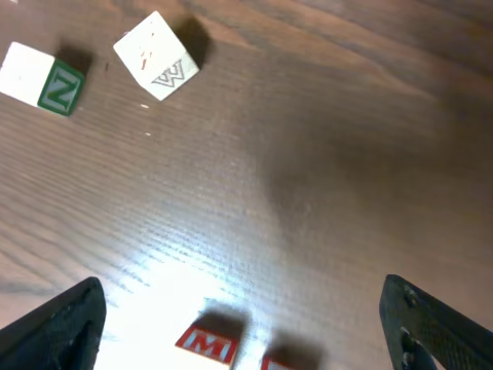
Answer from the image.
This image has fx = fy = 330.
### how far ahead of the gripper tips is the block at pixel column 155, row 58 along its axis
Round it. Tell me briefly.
0.12 m from the fingertips.

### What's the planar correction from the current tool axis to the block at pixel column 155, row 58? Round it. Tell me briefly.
The gripper should go 0.04 m left and 0.06 m up.

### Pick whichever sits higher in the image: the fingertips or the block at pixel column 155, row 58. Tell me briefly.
In the image, the block at pixel column 155, row 58 appears higher than the fingertips.

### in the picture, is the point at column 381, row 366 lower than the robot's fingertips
Yes.

